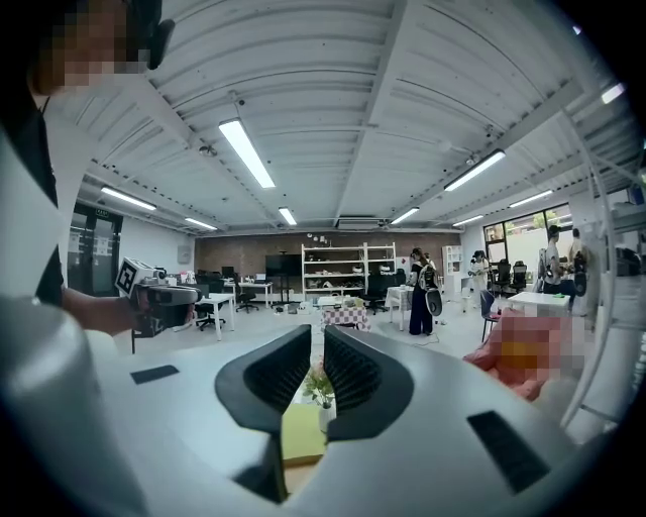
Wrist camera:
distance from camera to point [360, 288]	458.0 cm
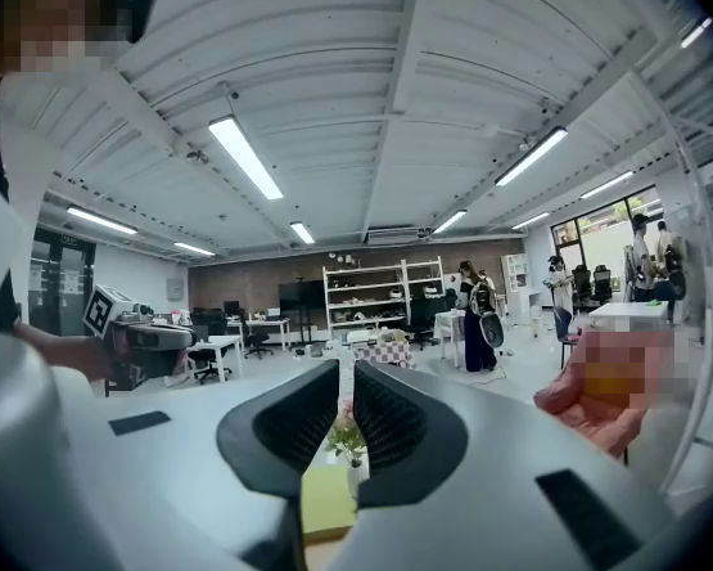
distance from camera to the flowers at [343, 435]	46.5 cm
